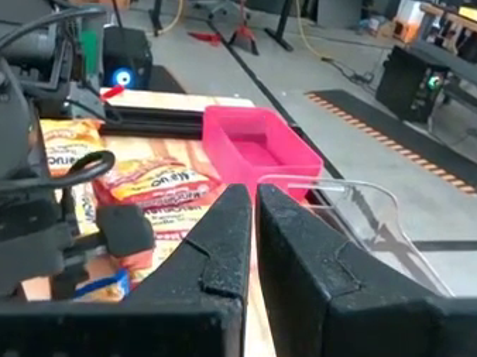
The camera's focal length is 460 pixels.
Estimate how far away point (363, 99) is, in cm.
384.3
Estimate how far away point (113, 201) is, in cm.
53.6
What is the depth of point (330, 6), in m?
5.575
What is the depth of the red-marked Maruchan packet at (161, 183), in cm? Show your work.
True span ≈ 14.8 cm
Edge pixels: (95, 187), (214, 180)
Span in pixels = √((214 - 95)² + (187 - 180)²) = 119 px
Distance = focal length · true span / span in pixels = 460 · 14.8 / 119 = 57.2 cm
